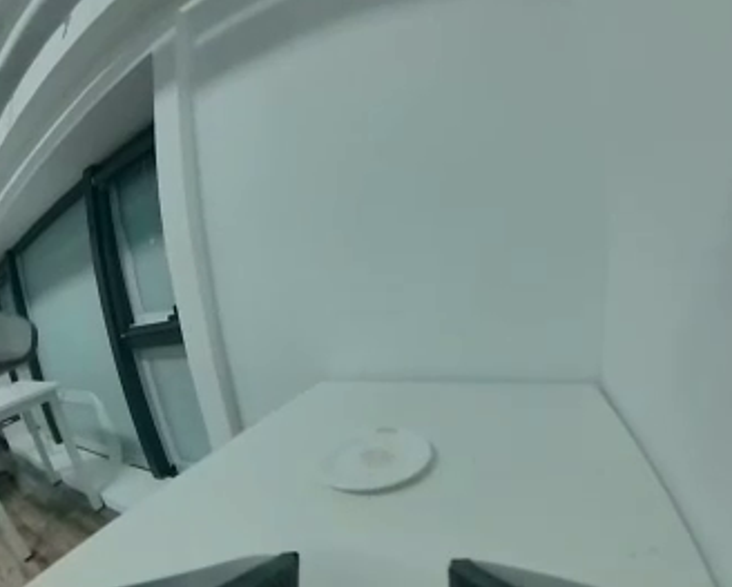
Between point 610,268 and the table @ 592,469, what's the distance?
Answer: 37.1 centimetres
Is point 545,262 farther from the camera than the plate, or is it the other way around?
Answer: point 545,262
Along the viewing direction, how far away is point 126,190?
Answer: 149.1 centimetres
